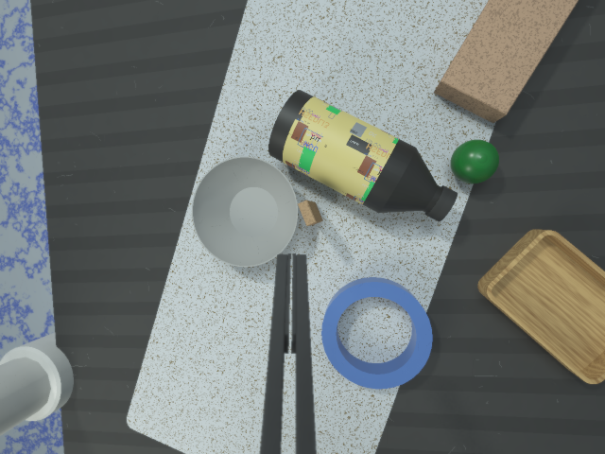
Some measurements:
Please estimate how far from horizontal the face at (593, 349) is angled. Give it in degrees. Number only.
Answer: 0
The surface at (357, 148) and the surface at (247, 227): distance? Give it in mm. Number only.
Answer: 150
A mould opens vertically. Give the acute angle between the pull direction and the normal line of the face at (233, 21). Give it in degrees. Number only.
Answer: 0
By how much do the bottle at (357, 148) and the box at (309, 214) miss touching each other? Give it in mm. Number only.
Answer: 20
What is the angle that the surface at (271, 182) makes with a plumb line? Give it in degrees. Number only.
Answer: 42
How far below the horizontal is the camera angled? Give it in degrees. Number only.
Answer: 81
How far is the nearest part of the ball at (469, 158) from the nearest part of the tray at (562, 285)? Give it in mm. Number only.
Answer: 66
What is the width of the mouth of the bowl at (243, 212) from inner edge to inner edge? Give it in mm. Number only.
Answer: 106
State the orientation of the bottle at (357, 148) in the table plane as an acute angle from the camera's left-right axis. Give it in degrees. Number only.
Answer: 28
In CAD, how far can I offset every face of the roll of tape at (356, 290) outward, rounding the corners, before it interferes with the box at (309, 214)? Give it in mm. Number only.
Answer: 70
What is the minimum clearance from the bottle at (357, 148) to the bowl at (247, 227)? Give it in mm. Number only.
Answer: 6
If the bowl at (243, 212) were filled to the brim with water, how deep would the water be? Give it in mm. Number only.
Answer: 33
